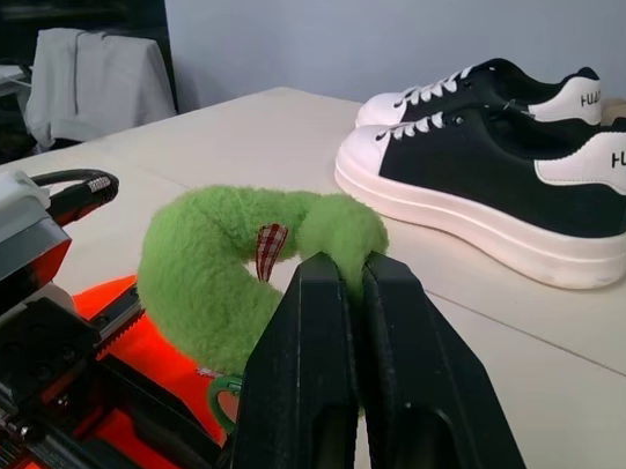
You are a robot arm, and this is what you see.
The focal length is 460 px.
How far do you reckon the fuzzy green disc located at (225, 265) is from the point at (219, 358)? (Unit: mm)
~20 millimetres
Tell me how far it is between the point at (135, 392) and the point at (98, 71). (Unit: mm)
~1142 millimetres
Find the distance between the point at (584, 210) and the camera. (Unit: mm)
~311 millimetres
